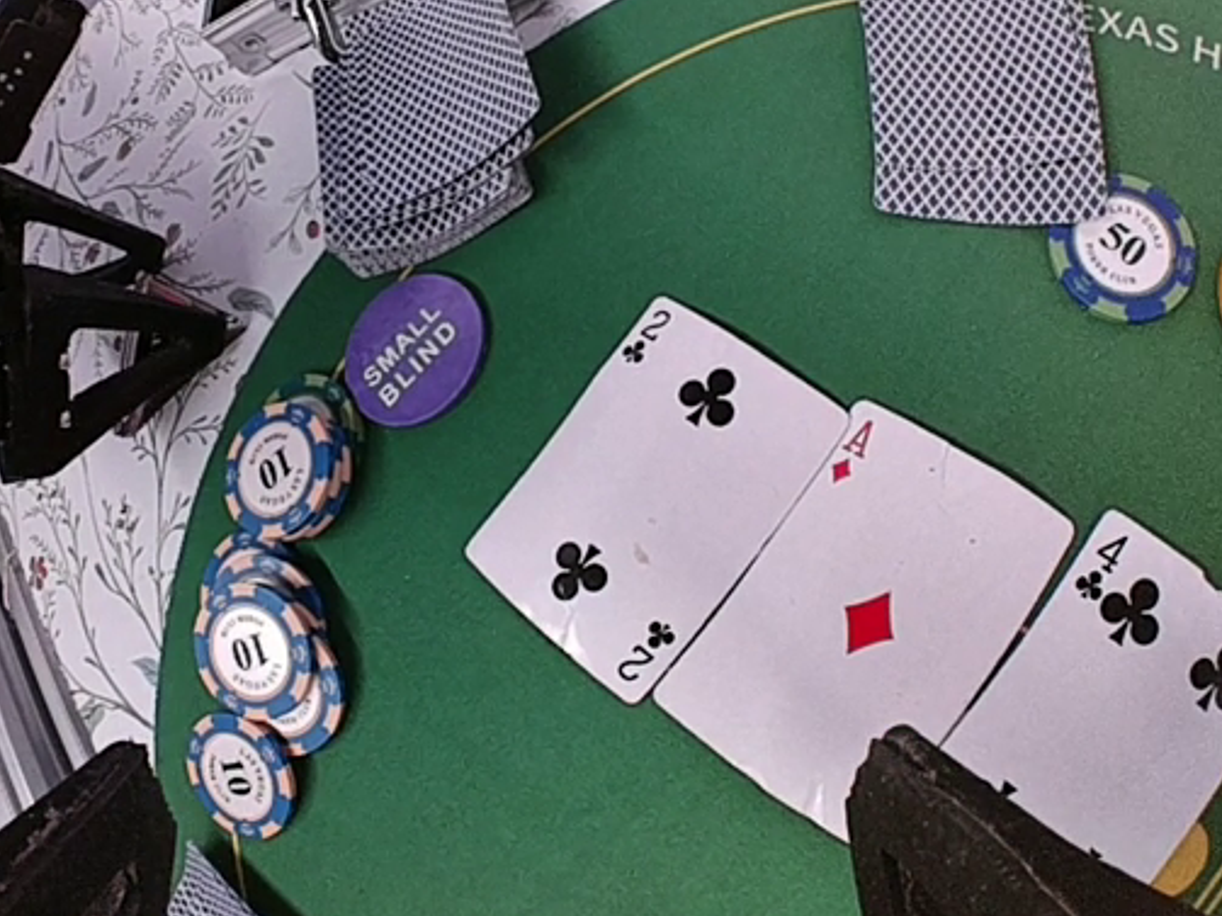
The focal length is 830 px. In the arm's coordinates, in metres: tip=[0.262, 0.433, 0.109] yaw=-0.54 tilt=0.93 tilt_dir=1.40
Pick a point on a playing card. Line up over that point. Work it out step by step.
Playing card: pixel (897, 581)
Spot straight below the gripper: (692, 744)
Offset right in the picture ≈ 0.050 m
Offset up in the picture ≈ 0.031 m
Picture right, in the arm's axes = (cos(yaw), sin(yaw)) = (cos(-0.54), sin(-0.54)) = (0.858, -0.514)
Picture up, in the arm's axes = (-sin(yaw), cos(yaw)) = (0.514, 0.858)
Move = offset right · picture right + offset up · picture up = 0.050 · (0.858, -0.514) + 0.031 · (0.514, 0.858) = (0.059, 0.001) m
Target = tip + move = (0.262, 0.433) + (0.059, 0.001) = (0.321, 0.434) m
Distance to move = √(0.059² + 0.001²) = 0.059 m
Lined up before moving (within 0.02 m)? 0.059 ≥ 0.02, so no
